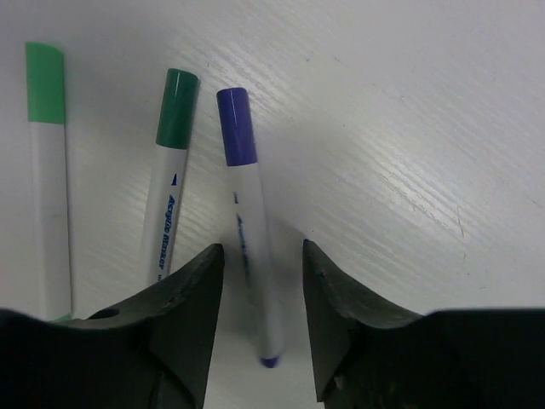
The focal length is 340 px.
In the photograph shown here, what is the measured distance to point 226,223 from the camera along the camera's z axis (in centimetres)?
15.0

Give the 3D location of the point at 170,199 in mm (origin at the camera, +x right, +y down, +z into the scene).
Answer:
(-44, -3, 143)

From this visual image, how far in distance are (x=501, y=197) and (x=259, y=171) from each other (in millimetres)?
108

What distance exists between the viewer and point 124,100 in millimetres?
140

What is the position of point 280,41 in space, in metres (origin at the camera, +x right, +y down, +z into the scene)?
(0.003, -0.067, 0.136)

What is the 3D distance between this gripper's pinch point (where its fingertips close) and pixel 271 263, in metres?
0.009

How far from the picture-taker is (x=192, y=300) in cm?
9.2

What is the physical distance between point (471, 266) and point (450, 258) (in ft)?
0.036

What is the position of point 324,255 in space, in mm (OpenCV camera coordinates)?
(19, 18, 125)

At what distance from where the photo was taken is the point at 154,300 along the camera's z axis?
0.086m

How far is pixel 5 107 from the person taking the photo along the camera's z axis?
0.461 feet

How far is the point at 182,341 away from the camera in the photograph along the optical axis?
3.17 inches

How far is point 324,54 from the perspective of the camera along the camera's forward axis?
13.7 cm

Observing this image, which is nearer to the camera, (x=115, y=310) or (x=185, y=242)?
(x=115, y=310)

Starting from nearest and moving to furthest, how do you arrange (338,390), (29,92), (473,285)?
(338,390)
(29,92)
(473,285)

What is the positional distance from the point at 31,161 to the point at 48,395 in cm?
13.7

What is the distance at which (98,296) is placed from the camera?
15.6 cm

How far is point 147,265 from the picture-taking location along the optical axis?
15.2 cm

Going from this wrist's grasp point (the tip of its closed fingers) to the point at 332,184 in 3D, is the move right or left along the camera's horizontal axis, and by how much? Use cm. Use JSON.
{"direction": "right", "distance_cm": 3.1}

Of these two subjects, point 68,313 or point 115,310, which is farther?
point 68,313

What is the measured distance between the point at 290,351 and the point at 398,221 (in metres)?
0.080

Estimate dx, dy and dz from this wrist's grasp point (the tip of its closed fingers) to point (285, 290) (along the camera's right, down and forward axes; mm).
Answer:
(11, 20, 7)

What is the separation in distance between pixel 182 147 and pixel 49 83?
5.9 centimetres

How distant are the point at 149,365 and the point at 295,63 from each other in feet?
0.396

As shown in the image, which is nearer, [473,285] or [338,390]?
[338,390]

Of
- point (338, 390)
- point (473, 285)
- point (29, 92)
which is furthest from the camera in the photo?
point (473, 285)

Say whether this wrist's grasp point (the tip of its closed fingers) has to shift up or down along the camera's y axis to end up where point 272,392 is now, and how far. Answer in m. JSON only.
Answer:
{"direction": "down", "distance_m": 0.073}
